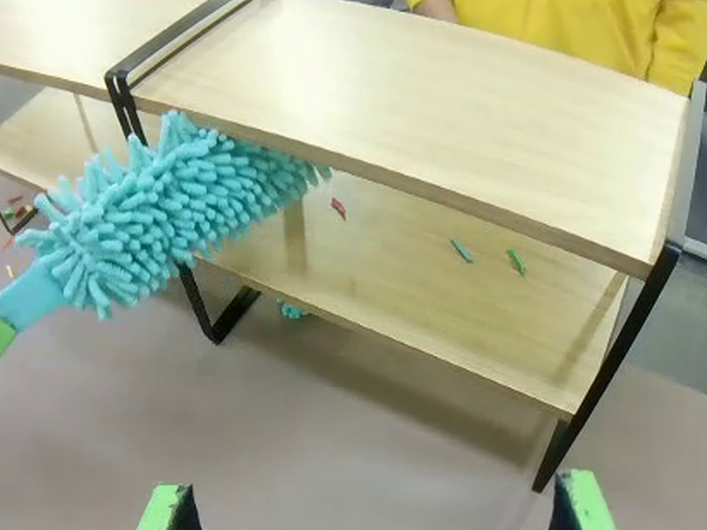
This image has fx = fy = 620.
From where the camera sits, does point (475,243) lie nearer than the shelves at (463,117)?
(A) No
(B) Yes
A
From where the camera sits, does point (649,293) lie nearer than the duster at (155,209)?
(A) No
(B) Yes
B
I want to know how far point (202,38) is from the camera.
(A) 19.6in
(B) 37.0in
A
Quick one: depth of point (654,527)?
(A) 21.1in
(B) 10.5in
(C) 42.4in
A
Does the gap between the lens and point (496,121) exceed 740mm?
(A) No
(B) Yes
A
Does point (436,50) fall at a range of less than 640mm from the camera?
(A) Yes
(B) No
A
